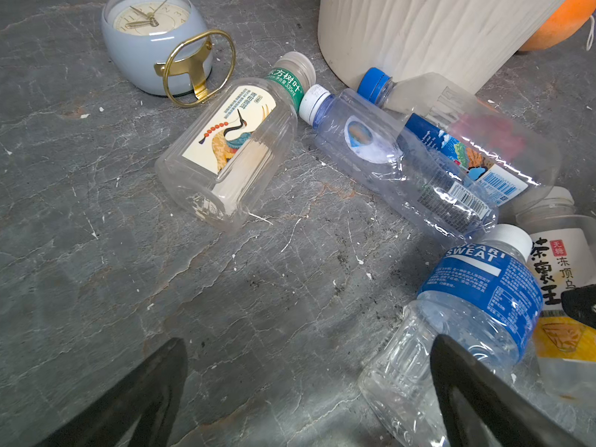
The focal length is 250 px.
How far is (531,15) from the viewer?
0.18 metres

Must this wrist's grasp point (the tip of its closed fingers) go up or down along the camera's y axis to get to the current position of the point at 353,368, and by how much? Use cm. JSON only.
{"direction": "down", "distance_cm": 4.9}

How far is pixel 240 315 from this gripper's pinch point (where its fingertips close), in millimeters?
101

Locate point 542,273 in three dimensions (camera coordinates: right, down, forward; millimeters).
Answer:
(180, 34, 176)

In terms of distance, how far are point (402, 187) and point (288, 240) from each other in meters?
0.10

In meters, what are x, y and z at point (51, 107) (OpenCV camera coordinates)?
(-0.220, -0.097, 0.231)

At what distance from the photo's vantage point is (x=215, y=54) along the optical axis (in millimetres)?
278

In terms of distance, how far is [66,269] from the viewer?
186 mm

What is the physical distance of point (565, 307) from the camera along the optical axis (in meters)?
0.16

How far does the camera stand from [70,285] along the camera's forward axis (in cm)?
18.3

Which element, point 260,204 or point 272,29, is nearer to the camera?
point 260,204

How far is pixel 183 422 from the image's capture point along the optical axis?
0.530 ft

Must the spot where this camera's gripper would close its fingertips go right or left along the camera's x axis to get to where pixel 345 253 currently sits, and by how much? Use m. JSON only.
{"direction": "right", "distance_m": 0.036}

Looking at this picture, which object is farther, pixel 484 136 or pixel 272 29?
pixel 272 29

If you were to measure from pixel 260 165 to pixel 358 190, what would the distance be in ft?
0.34

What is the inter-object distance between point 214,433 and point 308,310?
0.09 metres

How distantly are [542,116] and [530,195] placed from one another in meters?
0.20

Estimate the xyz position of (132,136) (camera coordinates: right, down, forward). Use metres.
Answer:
(-0.148, -0.073, 0.229)

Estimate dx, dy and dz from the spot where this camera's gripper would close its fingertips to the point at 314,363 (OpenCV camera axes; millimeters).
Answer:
(8, 44, 83)

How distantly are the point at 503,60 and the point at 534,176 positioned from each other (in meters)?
0.12

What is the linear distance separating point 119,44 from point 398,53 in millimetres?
241

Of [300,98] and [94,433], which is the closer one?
[94,433]

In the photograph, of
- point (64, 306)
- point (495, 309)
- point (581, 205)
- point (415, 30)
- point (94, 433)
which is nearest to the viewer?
point (94, 433)

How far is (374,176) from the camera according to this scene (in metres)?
0.20

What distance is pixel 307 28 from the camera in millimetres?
313

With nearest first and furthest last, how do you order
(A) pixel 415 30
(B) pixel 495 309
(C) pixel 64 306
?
1. (B) pixel 495 309
2. (C) pixel 64 306
3. (A) pixel 415 30

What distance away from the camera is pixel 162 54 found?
0.689 ft
